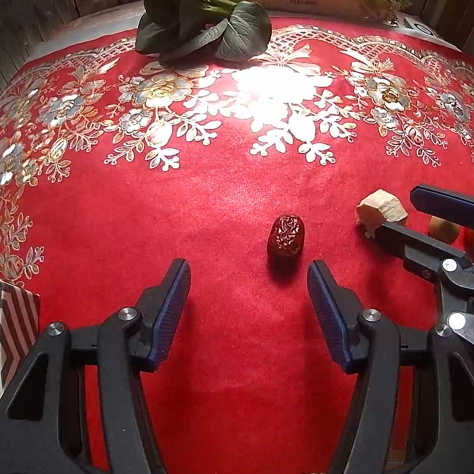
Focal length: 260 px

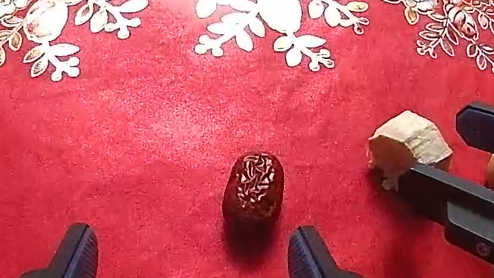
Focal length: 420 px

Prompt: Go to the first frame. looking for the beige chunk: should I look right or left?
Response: right

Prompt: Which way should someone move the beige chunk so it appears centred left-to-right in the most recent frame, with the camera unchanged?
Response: left

